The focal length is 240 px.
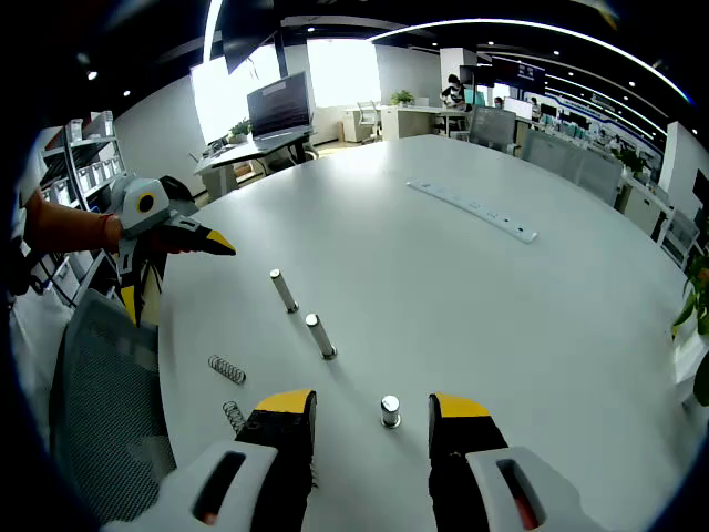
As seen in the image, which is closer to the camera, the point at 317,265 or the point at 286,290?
the point at 286,290

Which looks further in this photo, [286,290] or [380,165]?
[380,165]

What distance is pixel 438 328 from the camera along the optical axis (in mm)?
233

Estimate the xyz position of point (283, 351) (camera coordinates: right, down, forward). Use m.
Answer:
(-0.087, 0.073, 0.229)

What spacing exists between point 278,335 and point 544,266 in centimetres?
37.6

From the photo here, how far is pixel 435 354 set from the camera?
0.213 m

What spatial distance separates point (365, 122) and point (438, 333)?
4.453m

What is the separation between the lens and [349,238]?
0.359 m

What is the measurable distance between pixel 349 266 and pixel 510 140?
92.99 inches

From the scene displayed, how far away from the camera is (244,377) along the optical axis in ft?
0.673

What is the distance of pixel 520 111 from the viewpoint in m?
1.617

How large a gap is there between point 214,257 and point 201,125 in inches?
159.81

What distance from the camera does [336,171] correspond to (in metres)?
0.608

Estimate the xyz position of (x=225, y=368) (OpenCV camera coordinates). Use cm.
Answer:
(-15.3, 9.3, 21.0)

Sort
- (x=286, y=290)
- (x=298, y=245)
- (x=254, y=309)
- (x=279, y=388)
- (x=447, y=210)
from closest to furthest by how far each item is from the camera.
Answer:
1. (x=279, y=388)
2. (x=286, y=290)
3. (x=254, y=309)
4. (x=298, y=245)
5. (x=447, y=210)

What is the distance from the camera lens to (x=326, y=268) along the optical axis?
314mm

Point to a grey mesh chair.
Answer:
(101, 400)

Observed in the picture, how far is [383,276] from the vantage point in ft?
0.966
